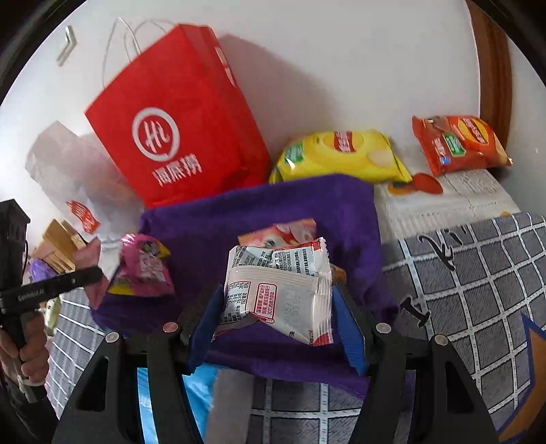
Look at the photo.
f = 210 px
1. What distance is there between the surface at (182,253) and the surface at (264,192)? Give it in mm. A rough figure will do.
I'd say 138 mm.
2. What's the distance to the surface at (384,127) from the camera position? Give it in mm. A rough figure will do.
297 mm, roughly.
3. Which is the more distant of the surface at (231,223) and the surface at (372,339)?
My answer is the surface at (231,223).
